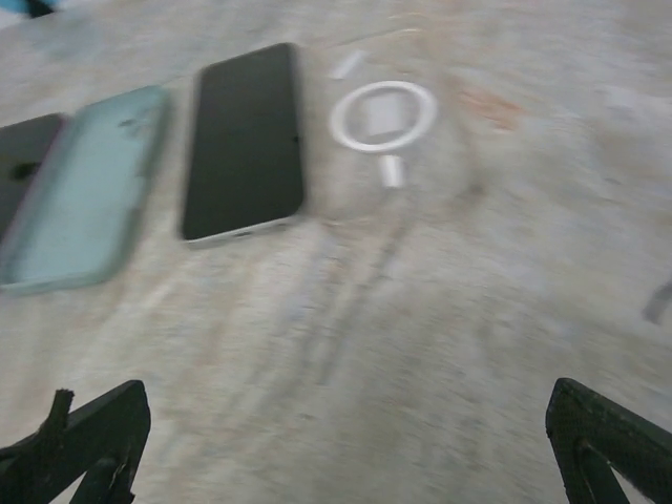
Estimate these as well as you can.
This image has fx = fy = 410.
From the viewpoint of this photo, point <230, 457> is 14.5 cm away.
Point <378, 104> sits 23.0 cm from the camera.
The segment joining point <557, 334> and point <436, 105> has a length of 13.4 cm.
